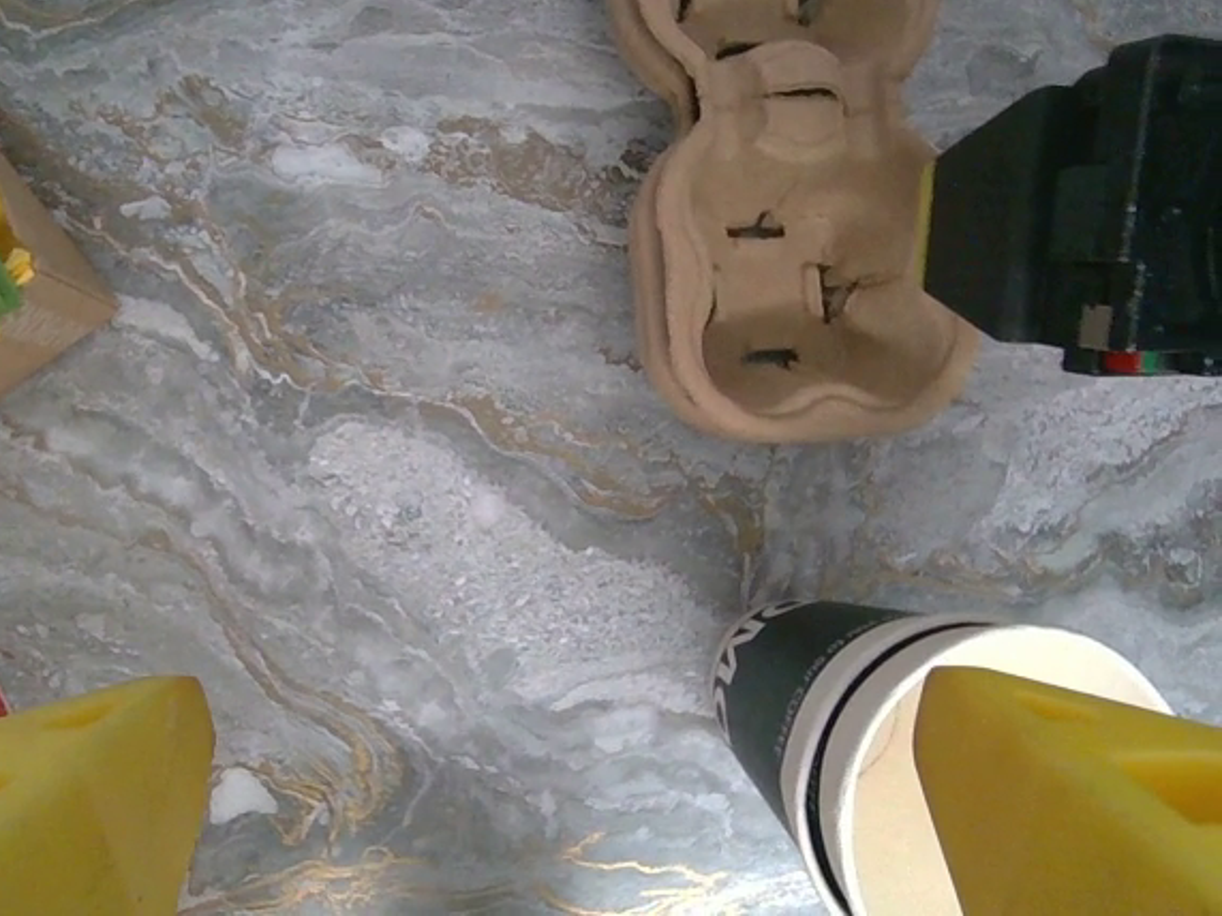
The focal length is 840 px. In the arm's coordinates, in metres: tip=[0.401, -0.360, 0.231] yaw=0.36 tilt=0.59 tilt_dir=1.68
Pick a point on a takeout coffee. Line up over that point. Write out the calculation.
Takeout coffee: pixel (859, 711)
Spot straight below the gripper: (464, 574)
Offset right in the image ~ 0.083 m
Offset up in the image ~ -0.023 m
Image right, in the arm's axes = (cos(yaw), sin(yaw)) = (cos(0.36), sin(0.36)) = (0.936, 0.352)
Image up, in the arm's axes = (-sin(yaw), cos(yaw)) = (-0.352, 0.936)
Move = offset right * image right + offset up * image up = 0.083 * (0.936, 0.352) + (-0.023) * (-0.352, 0.936) = (0.086, 0.008) m
New position = tip + move = (0.401, -0.360) + (0.086, 0.008) = (0.487, -0.352) m
Distance to move = sqrt(0.086**2 + 0.008**2) = 0.086 m
Lined up already (within 0.02 m)? 0.086 >= 0.02, so no
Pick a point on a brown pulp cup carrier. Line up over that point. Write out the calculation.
Brown pulp cup carrier: pixel (795, 234)
Spot straight below the gripper: (464, 574)
Offset right in the image ~ 0.113 m
Offset up in the image ~ 0.118 m
Image right, in the arm's axes = (cos(yaw), sin(yaw)) = (cos(0.36), sin(0.36)) = (0.936, 0.352)
Image up, in the arm's axes = (-sin(yaw), cos(yaw)) = (-0.352, 0.936)
Move = offset right * image right + offset up * image up = 0.113 * (0.936, 0.352) + 0.118 * (-0.352, 0.936) = (0.064, 0.150) m
New position = tip + move = (0.401, -0.360) + (0.064, 0.150) = (0.465, -0.210) m
Distance to move = sqrt(0.064**2 + 0.150**2) = 0.163 m
Lined up already (within 0.02 m)? 0.163 >= 0.02, so no
